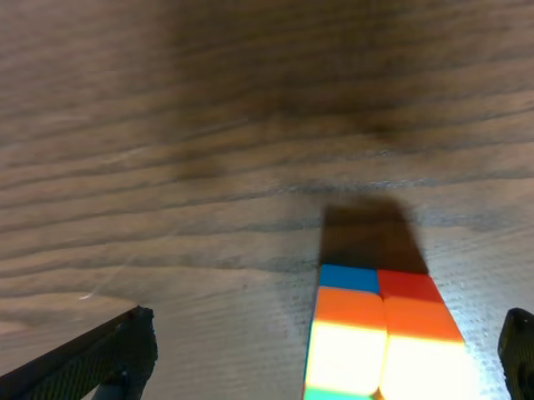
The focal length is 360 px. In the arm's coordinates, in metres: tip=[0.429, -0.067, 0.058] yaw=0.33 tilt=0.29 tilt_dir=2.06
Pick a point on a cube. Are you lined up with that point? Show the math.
Cube: pixel (377, 332)
Spot straight below the gripper: (327, 251)
Error right in the image ~ 0.018 m
Error up in the image ~ -0.012 m
Image right, in the arm's axes = (cos(yaw), sin(yaw)) = (cos(0.33), sin(0.33)) = (0.946, 0.324)
Image up, in the arm's axes = (-sin(yaw), cos(yaw)) = (-0.324, 0.946)
Move = error right * image right + error up * image up = 0.018 * (0.946, 0.324) + (-0.012) * (-0.324, 0.946) = (0.021, -0.006) m
New position = tip + move = (0.429, -0.067) + (0.021, -0.006) = (0.450, -0.073) m
Length of the move = sqrt(0.021**2 + (-0.006)**2) = 0.022 m
Lined up (within 0.02 m)? 0.022 >= 0.02, so no
